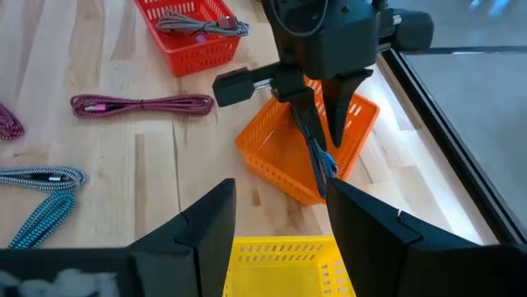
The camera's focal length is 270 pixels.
How far must the end effector move forward until its tips are level with the orange basket at pixel [280, 153]? I need it in inches.
Answer: 8.5 in
